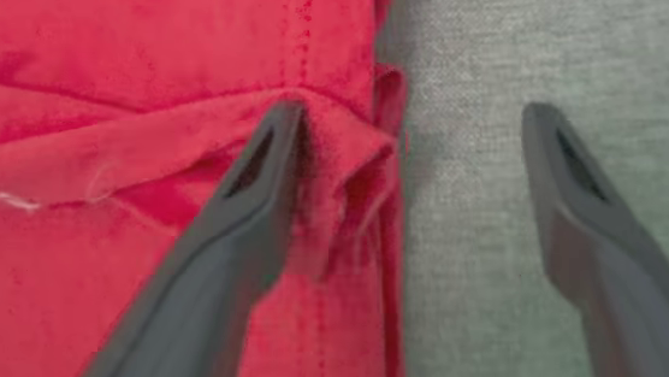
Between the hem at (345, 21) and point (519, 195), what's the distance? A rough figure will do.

Approximately 47 mm.

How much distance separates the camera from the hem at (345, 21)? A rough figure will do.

Estimated at 106 mm.

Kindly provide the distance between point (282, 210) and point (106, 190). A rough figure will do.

58 mm or so.

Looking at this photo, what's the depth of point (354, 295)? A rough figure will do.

Somewhere near 119 mm.

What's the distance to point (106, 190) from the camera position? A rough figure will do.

Around 134 mm.

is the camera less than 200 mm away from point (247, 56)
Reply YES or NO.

YES

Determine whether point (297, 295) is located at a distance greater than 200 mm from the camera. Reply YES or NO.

NO

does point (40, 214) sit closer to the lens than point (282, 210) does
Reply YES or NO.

NO

